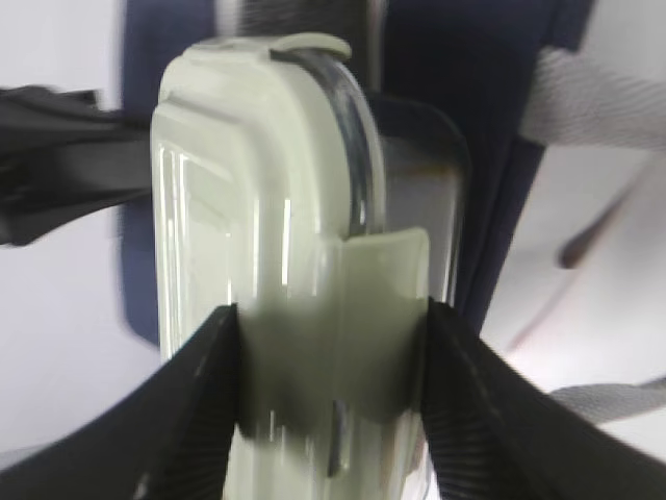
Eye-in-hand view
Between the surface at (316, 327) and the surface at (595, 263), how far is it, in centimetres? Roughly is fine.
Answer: Approx. 23 centimetres.
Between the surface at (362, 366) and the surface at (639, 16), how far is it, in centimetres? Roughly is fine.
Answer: Approx. 24 centimetres.
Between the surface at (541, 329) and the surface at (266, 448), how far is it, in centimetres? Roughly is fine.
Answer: Approx. 24 centimetres.
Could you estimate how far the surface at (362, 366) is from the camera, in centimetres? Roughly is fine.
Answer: Approx. 10 centimetres.
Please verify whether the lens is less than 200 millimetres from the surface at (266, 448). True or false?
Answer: True.
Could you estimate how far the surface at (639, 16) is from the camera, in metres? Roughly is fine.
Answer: Approx. 0.24 metres.
